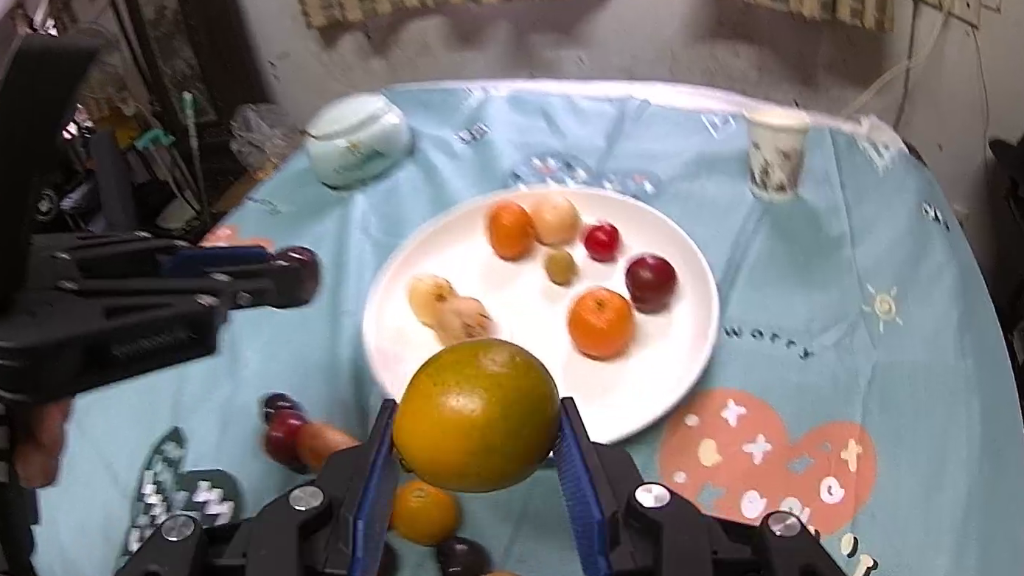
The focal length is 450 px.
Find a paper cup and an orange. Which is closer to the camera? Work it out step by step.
Paper cup: at (775, 129), depth: about 32.8 cm
Orange: at (599, 316), depth: about 27.9 cm
Compare the depths: 27.9 < 32.8
Closer: orange
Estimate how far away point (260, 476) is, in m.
0.285
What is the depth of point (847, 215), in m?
0.334
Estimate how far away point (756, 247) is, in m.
0.338
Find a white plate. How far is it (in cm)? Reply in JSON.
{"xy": [628, 392], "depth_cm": 27.3}
